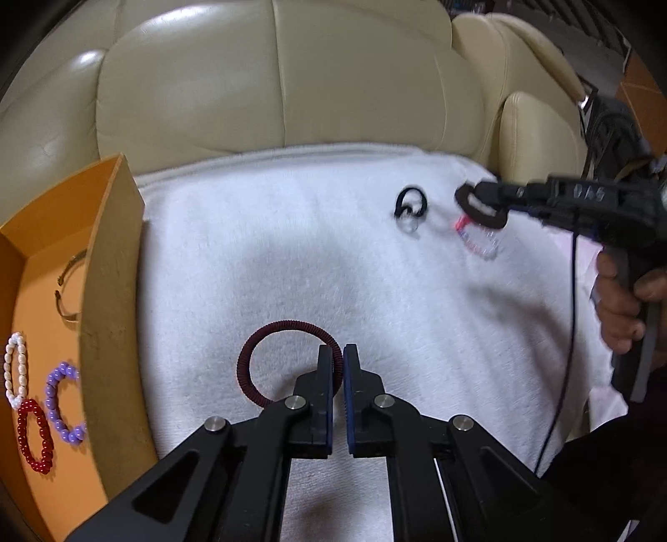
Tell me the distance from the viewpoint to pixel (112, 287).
about 117 mm
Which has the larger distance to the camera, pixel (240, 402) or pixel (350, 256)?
pixel (350, 256)
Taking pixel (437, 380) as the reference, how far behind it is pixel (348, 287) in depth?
about 28 mm
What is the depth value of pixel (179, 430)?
about 111 mm
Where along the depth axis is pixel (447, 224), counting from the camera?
about 242 mm
